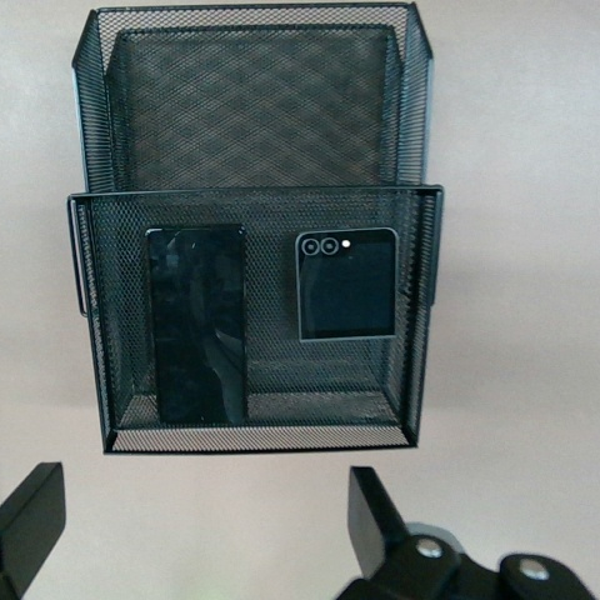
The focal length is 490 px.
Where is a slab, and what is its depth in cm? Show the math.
Position in the image: (196, 323)
Edges: (196, 229), (196, 424)
Size in the image = 424 − 229 = 195 px
Actual size ≈ 15.4 cm
Distance = focal length × actual size / size in the image = 490 × 15.4 / 195 = 38.7 cm
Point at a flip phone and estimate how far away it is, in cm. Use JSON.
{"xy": [348, 284], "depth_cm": 34.7}
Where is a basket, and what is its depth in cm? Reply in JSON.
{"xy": [254, 195], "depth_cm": 34.1}
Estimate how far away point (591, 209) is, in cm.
46.9
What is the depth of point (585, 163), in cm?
45.7
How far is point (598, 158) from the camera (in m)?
0.455
